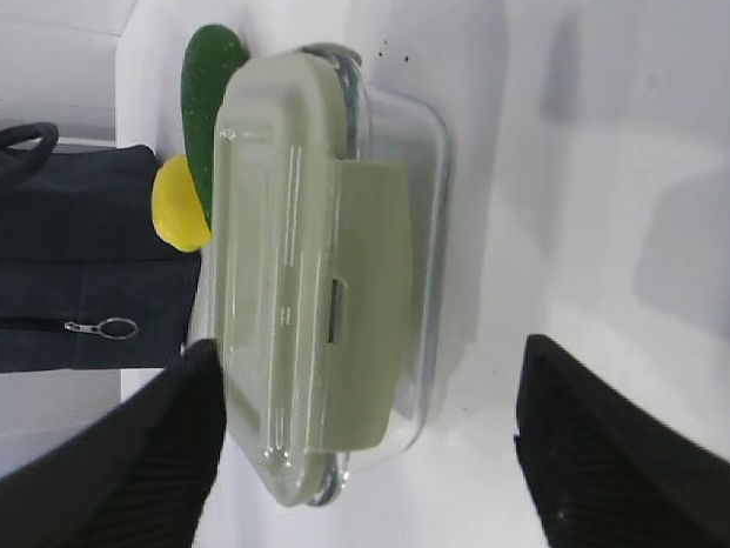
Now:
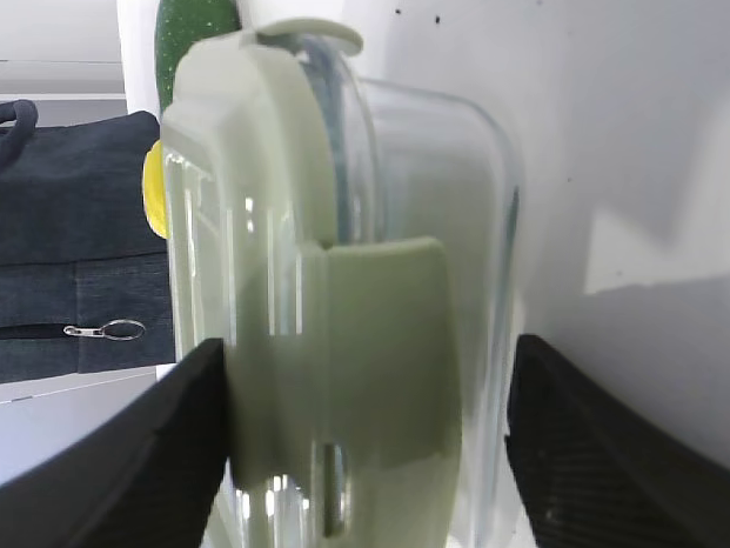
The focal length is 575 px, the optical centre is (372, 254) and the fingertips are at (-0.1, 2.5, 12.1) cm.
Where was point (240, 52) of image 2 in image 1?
[295, 56]
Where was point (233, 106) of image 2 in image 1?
[289, 88]
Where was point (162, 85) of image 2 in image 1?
[186, 111]
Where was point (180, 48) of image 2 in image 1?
[203, 82]
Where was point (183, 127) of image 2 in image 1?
[241, 112]
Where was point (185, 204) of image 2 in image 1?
[230, 172]
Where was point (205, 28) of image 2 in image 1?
[221, 69]
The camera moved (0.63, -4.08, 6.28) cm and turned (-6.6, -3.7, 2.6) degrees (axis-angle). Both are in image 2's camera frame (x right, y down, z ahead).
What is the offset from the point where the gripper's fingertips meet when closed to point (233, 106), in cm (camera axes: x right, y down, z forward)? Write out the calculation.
In image 1: (289, 88)
Lens distortion: small
Corrected for the turn = (289, 88) rotated by (6.6, 3.7, -2.6) degrees = (315, 18)
Disparity in y = 18 - 106 = -88 px
Pixels from centre = 18 - 254 = -236 px
Depth = (focal length × move down - pixels from centre × move ahead) / disparity = (575 × (-4.08) - (-236) × 6.28) / (-88) = (-2346 - (-1482.08)) / (-88) = -863.92 / (-88) = 9.8 cm
Right of the camera = (x - centre x) × depth / focal length = (233 - 372) × 9.8 / 575 = -2.4 cm
Down from the camera = (y - centre y) × depth / focal length = (106 - 254) × 9.8 / 575 = -2.5 cm
Offset = (right, down, depth) - fingertips = (-2.4, -2.5, 9.8) - (-0.1, 2.5, 12.1) = (-2.3, -5.0, -2.3) cm
Is that point where the fingertips would close? no
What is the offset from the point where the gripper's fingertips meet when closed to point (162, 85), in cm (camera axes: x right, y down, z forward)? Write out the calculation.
In image 1: (186, 111)
Lens distortion: small
Corrected for the turn = (186, 111) rotated by (6.6, 3.7, -2.6) degrees = (213, 50)
Disparity in x = 213 - 162 = 51 px
Pixels from centre = 213 - 372 = -159 px
Depth = (focal length × move right - pixels from centre × move ahead) / disparity = (575 × 0.63 - (-159) × 6.28) / 51 = (362.25 - (-998.52)) / 51 = 1360.77 / 51 = 26.7 cm
Right of the camera = (x - centre x) × depth / focal length = (162 - 372) × 26.7 / 575 = -9.8 cm
Down from the camera = (y - centre y) × depth / focal length = (85 - 254) × 26.7 / 575 = -7.8 cm
Offset = (right, down, depth) - fingertips = (-9.8, -7.8, 26.7) - (-0.1, 2.5, 12.1) = (-9.7, -10.3, 14.6) cm
Is that point where the fingertips would close? no
